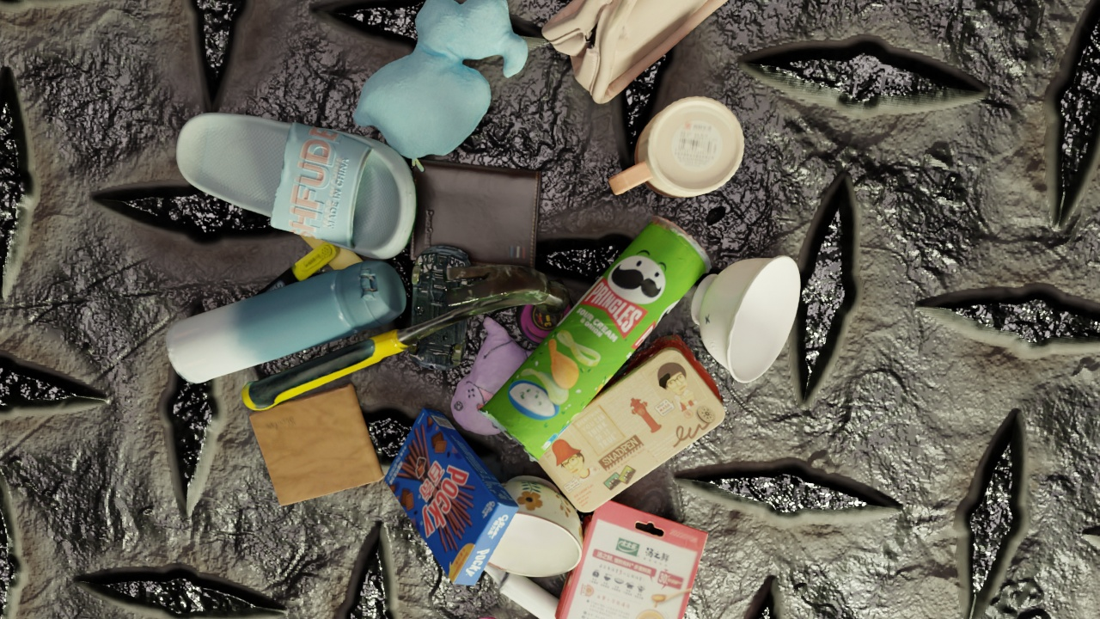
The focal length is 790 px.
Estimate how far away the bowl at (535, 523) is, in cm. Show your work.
Edge pixels: (532, 475), (532, 577)
Real size parallel to the image plane ≈ 9.7 cm
Size in pixels = 577 - 475 = 102 px
Depth = focal length · real size / size in pixels = 790 · 9.7 / 102 = 75.1 cm
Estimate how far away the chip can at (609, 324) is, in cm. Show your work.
Edge pixels: (689, 234), (509, 436)
Real size parallel to the image plane ≈ 24.0 cm
Size in pixels = √((689 - 509)² + (436 - 234)²) = 271 px
Depth = focal length · real size / size in pixels = 790 · 24.0 / 271 = 70.0 cm
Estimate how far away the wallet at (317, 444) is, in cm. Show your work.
Edge pixels: (265, 462), (368, 431)
Real size parallel to the image plane ≈ 10.8 cm
Size in pixels = √((368 - 265)² + (462 - 431)²) = 108 px
Depth = focal length · real size / size in pixels = 790 · 10.8 / 108 = 79.0 cm
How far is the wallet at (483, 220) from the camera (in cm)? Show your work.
Edge pixels: (416, 215), (538, 215)
Real size parallel to the image plane ≈ 11.5 cm
Size in pixels = 538 - 416 = 122 px
Depth = focal length · real size / size in pixels = 790 · 11.5 / 122 = 74.5 cm
